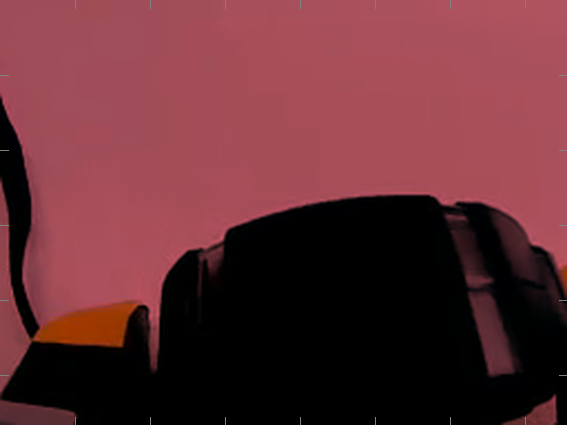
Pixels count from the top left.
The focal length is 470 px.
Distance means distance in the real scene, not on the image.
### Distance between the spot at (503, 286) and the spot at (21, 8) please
Approximately 24.8 cm.

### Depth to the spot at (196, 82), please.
About 19.6 cm.

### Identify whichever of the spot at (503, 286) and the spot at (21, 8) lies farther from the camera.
The farther one is the spot at (21, 8).

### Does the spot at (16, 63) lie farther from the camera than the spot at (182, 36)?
no

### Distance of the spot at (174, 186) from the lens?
Roughly 16.7 cm.

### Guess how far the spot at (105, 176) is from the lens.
Around 16.4 cm.

